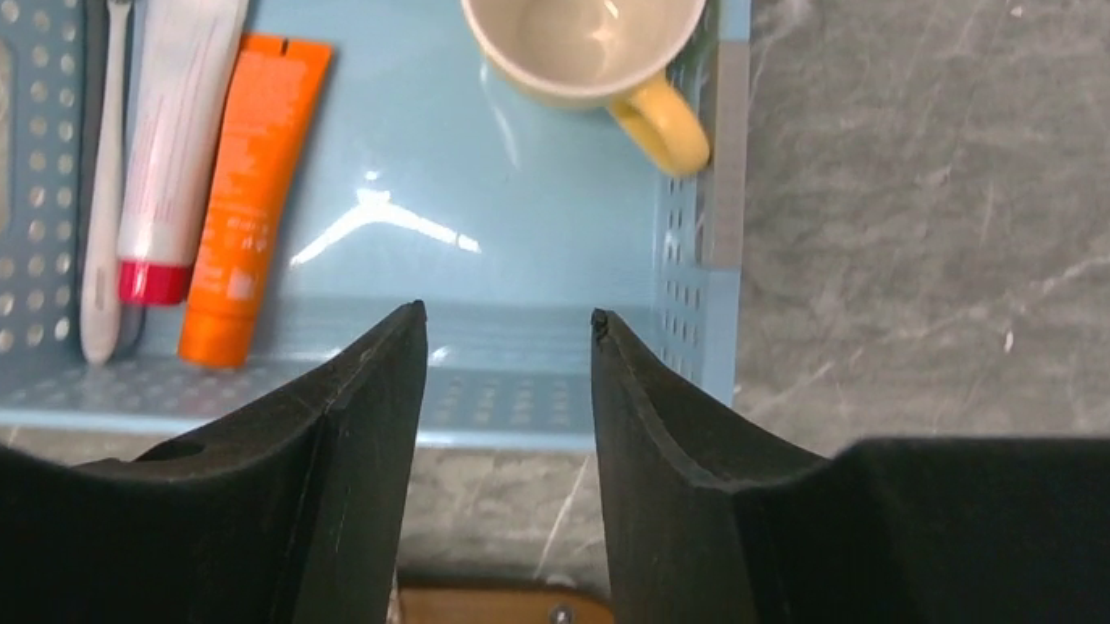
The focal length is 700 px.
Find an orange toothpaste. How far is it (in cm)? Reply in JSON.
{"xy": [257, 194], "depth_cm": 30.4}
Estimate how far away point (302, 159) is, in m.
0.328
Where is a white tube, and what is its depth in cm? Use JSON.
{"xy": [172, 123], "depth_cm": 30.7}
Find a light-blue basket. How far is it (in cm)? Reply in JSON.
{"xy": [28, 390], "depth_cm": 27.4}
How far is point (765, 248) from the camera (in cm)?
32.7
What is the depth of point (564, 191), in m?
0.326
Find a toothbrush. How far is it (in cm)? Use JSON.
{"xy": [102, 172], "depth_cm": 31.2}
